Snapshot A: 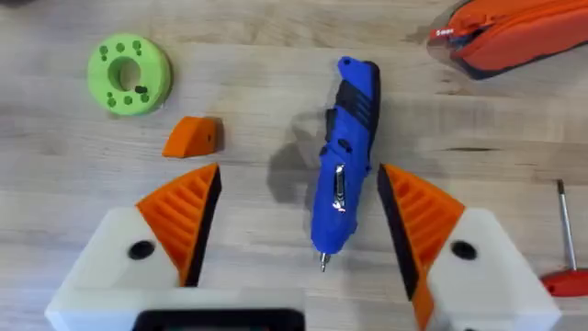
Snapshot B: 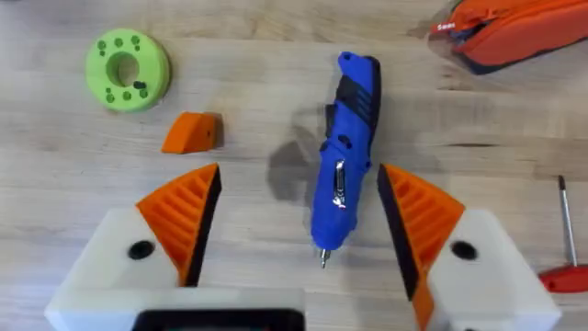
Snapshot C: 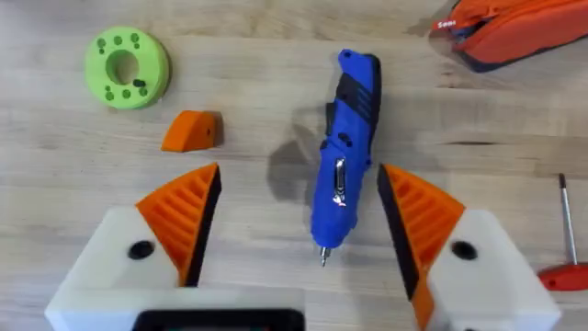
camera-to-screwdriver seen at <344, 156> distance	13.2 inches.
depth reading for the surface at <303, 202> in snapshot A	15.2 inches.
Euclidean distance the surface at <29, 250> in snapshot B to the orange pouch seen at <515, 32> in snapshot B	22.3 inches.
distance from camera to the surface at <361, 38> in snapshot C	14.4 inches.
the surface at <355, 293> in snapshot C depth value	15.3 inches.
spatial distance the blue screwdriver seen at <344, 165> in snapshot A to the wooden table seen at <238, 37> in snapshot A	7.4 inches.
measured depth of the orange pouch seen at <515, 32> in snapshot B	11.2 inches.
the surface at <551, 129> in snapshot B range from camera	14.3 inches.
